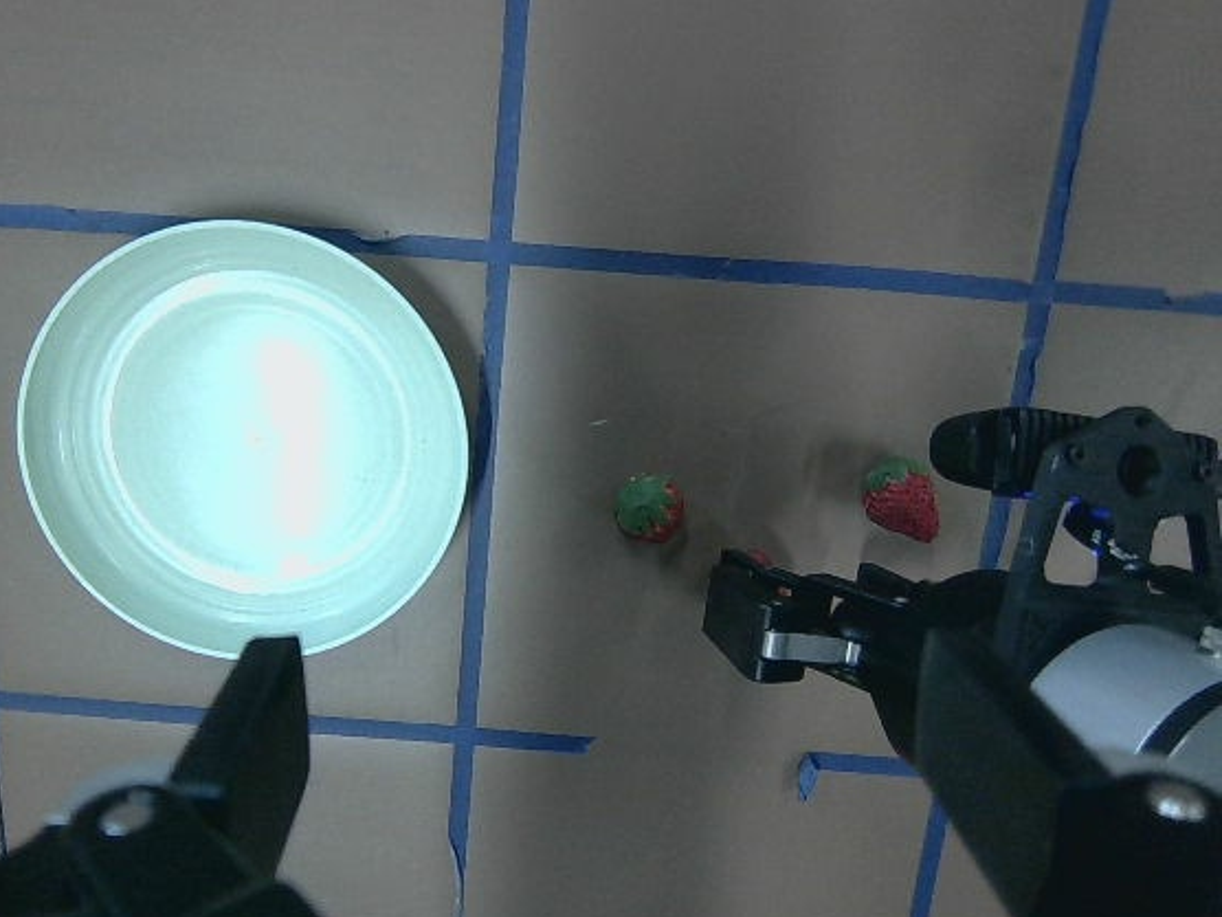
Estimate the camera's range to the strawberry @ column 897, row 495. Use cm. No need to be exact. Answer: Roughly 44 cm.
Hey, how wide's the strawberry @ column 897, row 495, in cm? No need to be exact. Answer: About 3 cm across.
